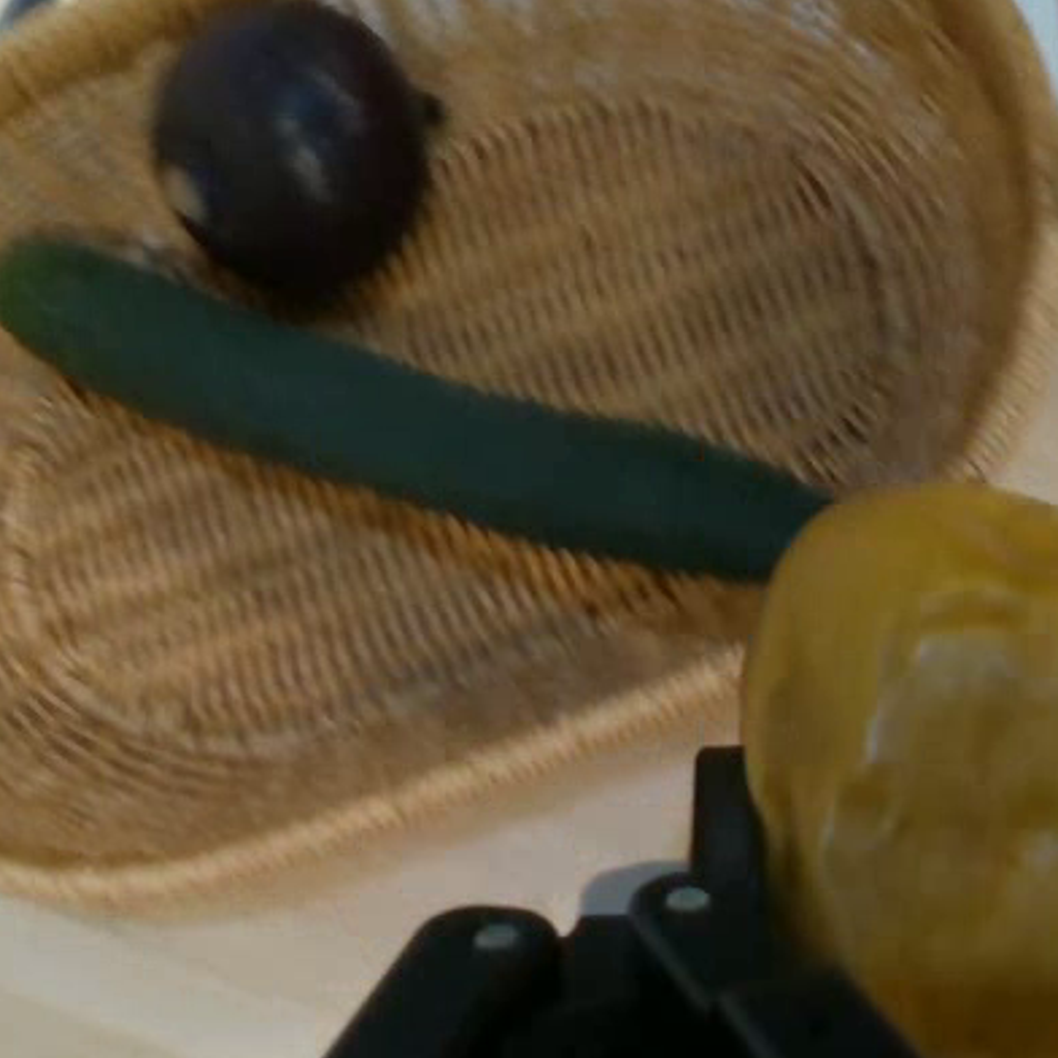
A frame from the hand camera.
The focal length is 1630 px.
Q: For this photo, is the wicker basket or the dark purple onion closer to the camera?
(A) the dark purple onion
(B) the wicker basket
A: (B) the wicker basket
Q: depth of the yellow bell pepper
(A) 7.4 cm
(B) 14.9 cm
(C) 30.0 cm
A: (B) 14.9 cm
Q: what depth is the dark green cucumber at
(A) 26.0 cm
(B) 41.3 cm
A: (B) 41.3 cm
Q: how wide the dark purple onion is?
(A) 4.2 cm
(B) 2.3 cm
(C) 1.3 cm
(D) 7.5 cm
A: (D) 7.5 cm
